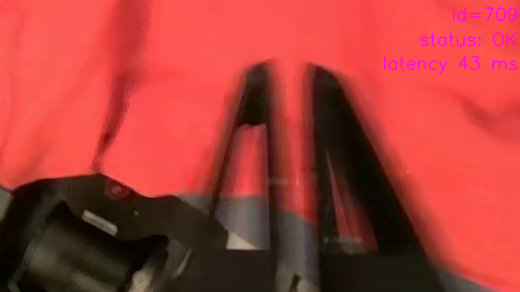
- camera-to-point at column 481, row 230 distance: 23.9 cm.
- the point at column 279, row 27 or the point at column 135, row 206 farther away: The point at column 135, row 206.
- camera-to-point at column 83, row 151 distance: 25.7 cm.
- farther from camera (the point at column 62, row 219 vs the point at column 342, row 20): The point at column 62, row 219.
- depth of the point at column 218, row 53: 23.0 cm.
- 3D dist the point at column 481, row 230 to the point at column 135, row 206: 43.2 cm.
